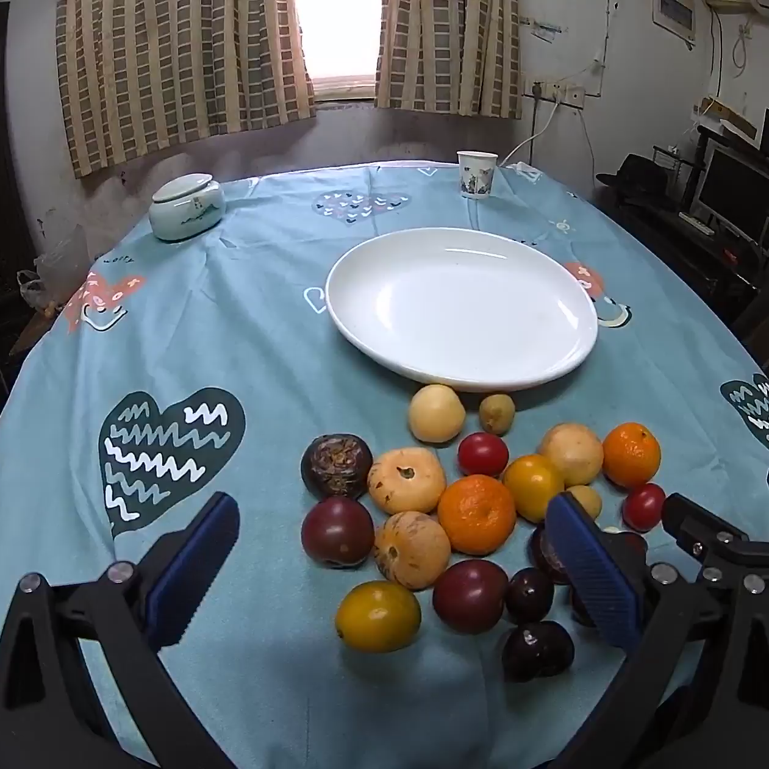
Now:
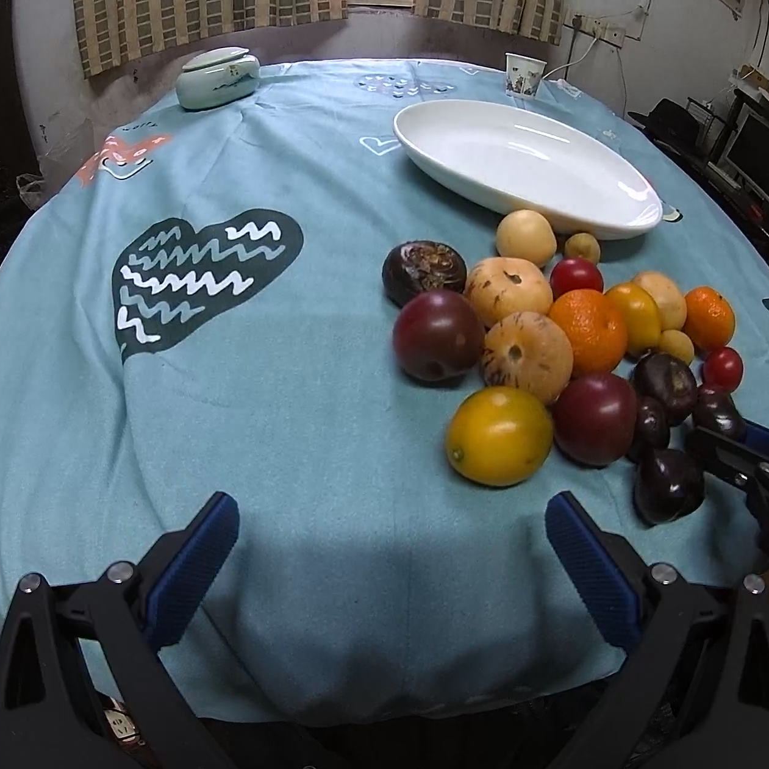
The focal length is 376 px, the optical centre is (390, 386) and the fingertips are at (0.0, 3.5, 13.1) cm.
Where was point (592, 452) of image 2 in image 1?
[460, 626]
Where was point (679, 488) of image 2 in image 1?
[539, 657]
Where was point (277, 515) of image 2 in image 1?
[219, 663]
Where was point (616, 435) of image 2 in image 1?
[480, 614]
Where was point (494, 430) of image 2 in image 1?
[367, 617]
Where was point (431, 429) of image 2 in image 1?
[333, 605]
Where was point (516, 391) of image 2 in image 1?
[391, 585]
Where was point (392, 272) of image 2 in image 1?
[307, 471]
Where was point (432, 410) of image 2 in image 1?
[335, 589]
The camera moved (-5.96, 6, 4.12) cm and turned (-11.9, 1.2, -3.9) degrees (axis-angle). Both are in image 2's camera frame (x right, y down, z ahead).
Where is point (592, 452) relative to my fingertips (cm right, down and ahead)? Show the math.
Same point in image 1: (460, 626)
Lens distortion: too large to triangulate
Depth ≈ 13.7 cm
Right of the camera ≈ 8.3 cm
Down from the camera ≈ 2.7 cm
From the fingertips = (right, down, depth) - fingertips = (8.3, 2.7, 13.7) - (0.0, 3.5, 13.1) = (8.3, -0.8, 0.6) cm
Between the fingers? no
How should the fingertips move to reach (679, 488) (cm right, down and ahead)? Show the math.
Same point in image 1: (539, 657)
Lens distortion: too large to triangulate
Depth ≈ 11.1 cm
Right of the camera ≈ 11.3 cm
Down from the camera ≈ 4.0 cm
From the fingertips = (right, down, depth) - fingertips = (11.3, 4.0, 11.1) - (0.0, 3.5, 13.1) = (11.3, 0.5, -2.0) cm
Between the fingers? no
